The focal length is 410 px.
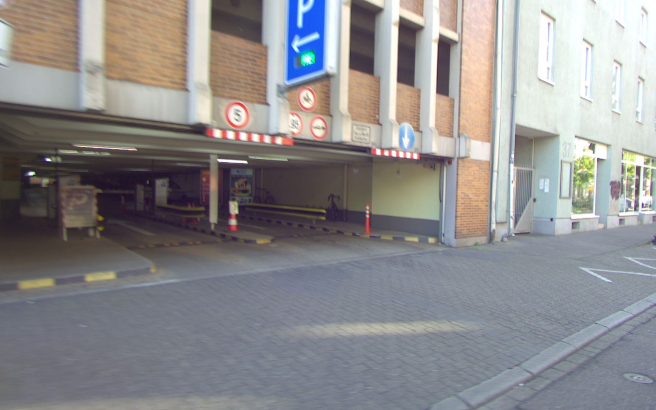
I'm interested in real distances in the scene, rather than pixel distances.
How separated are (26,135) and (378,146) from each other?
7.57 meters

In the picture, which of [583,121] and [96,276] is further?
[583,121]

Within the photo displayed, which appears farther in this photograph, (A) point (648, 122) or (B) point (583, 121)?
(A) point (648, 122)

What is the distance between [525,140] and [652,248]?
16.0 feet

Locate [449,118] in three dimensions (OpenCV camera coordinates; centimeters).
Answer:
(294, -202, 992)

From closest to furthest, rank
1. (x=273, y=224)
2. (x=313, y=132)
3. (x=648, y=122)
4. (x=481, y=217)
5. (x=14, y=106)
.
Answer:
(x=14, y=106), (x=313, y=132), (x=481, y=217), (x=273, y=224), (x=648, y=122)

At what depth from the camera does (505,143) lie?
10940mm

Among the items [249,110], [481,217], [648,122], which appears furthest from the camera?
[648,122]

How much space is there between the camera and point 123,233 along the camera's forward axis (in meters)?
10.3

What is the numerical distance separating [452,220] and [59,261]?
26.5 ft

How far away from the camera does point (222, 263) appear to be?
6.81 metres

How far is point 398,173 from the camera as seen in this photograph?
12140mm

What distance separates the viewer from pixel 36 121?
672 cm

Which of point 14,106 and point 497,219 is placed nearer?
point 14,106

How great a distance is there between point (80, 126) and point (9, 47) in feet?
14.3

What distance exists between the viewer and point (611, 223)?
16.4 meters

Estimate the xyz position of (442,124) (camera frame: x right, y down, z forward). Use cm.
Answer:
(272, -184, 972)

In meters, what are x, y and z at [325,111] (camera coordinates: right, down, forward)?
(-0.05, -1.62, 7.46)

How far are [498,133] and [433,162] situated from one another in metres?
1.80

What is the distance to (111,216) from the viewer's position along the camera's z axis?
48.8 ft

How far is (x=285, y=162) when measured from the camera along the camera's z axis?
18.5m

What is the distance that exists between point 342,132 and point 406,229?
16.4 ft

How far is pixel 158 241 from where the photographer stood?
8754 millimetres
